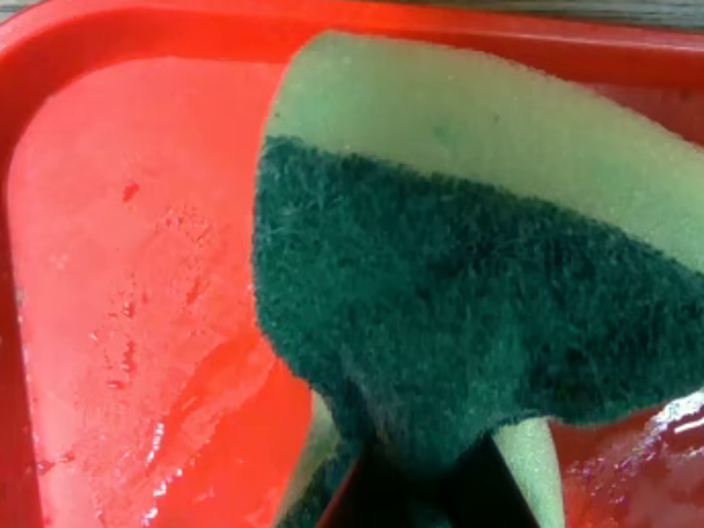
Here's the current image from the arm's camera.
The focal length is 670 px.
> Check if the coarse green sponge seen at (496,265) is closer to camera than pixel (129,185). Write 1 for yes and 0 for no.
1
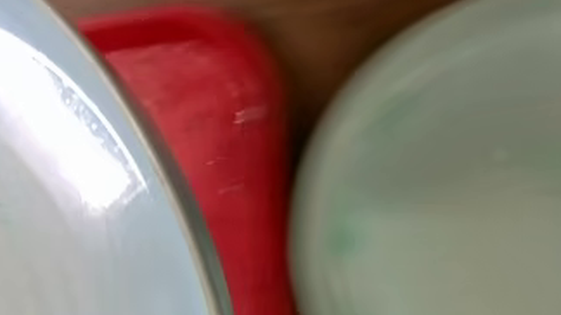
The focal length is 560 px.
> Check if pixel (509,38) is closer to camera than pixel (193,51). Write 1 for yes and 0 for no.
1
